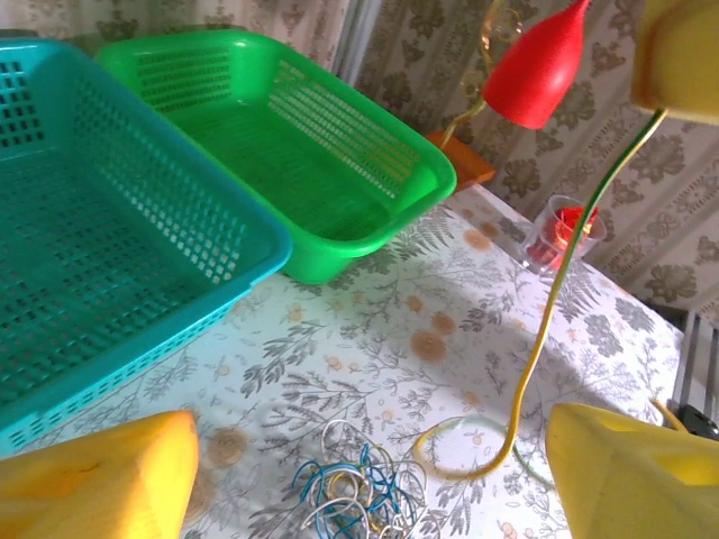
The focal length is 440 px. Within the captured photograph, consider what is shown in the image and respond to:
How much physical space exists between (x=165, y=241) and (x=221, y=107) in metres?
0.275

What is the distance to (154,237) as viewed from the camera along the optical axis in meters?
0.428

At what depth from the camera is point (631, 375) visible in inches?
20.80

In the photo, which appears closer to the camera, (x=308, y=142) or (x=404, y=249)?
(x=404, y=249)

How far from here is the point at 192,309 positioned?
279 millimetres

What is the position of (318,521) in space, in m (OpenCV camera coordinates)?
(-0.033, 0.183, 0.316)

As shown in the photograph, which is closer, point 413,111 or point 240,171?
point 240,171

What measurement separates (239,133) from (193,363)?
34.9 centimetres

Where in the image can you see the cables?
(348, 494)

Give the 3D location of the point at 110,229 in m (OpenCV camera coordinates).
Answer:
(-0.246, -0.040, 0.423)

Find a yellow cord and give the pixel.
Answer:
[539, 337]

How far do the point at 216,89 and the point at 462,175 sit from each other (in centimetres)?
38.2

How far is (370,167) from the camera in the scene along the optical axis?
23.20 inches

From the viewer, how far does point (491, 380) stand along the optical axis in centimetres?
45.6

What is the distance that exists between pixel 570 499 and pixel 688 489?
30 millimetres

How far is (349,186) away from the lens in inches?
23.29

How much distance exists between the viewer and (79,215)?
42.3cm

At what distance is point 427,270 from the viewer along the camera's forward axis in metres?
0.539

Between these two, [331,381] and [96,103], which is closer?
[331,381]
